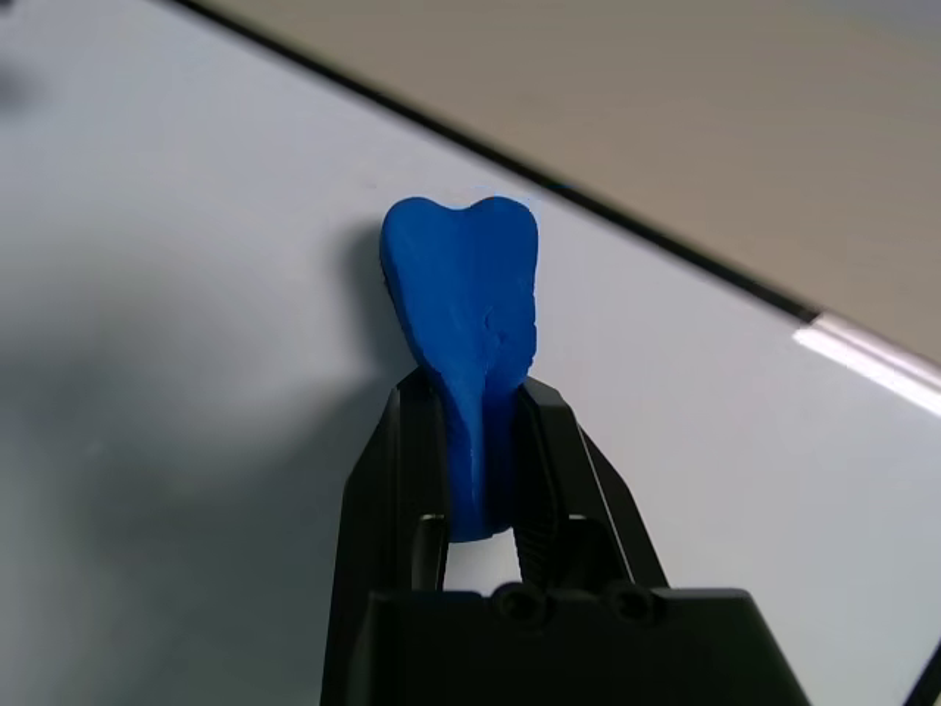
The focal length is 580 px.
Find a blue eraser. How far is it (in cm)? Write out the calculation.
Pixel: (459, 268)
Opposite edges: (459, 209), (459, 540)
Apparent size = 540 - 209 = 331 px
Real size ≈ 7.1 cm
Depth = focal length * real size / apparent size = 580 * 7.1 / 331 = 12.4 cm
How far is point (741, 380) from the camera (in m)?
0.173
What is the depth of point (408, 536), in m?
0.079
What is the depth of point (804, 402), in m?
0.172
